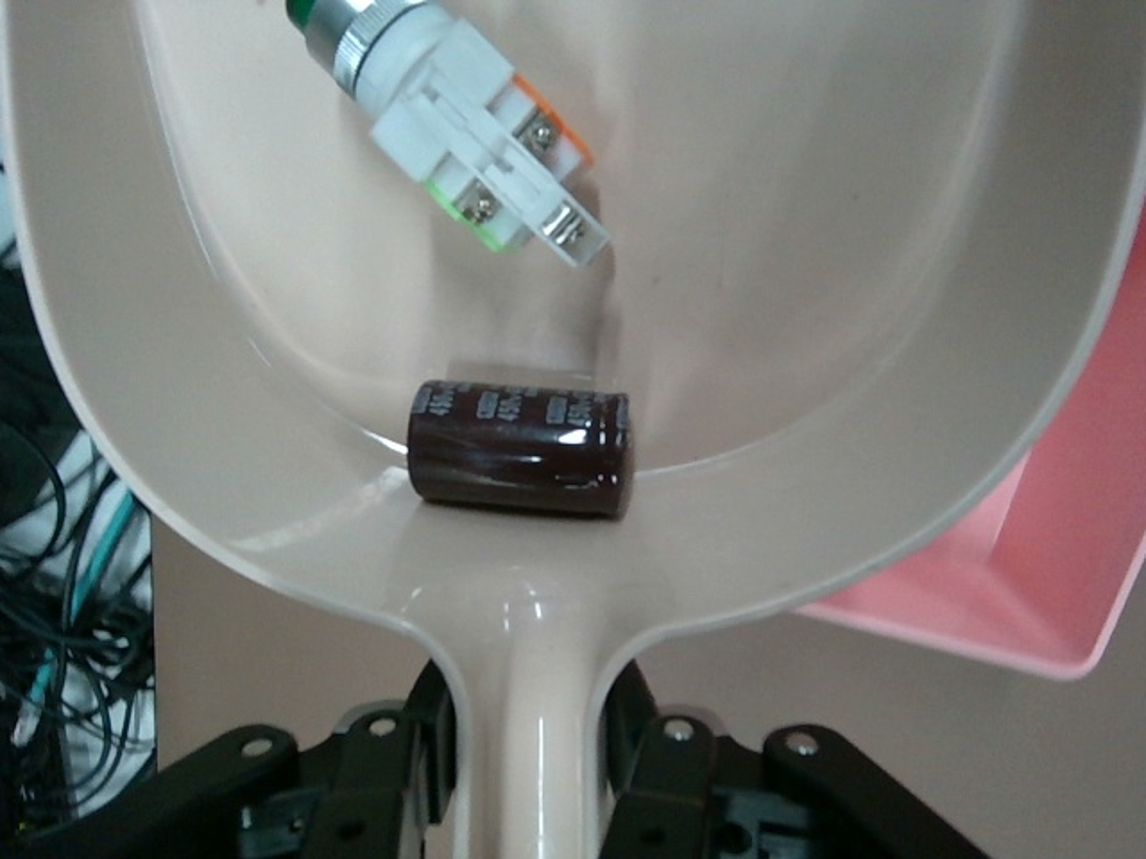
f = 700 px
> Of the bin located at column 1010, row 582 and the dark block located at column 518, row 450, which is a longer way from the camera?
Probably the bin.
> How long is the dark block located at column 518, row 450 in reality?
Maybe 2.2 inches.
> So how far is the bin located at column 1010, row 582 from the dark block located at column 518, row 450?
I'd say 13.3 inches.
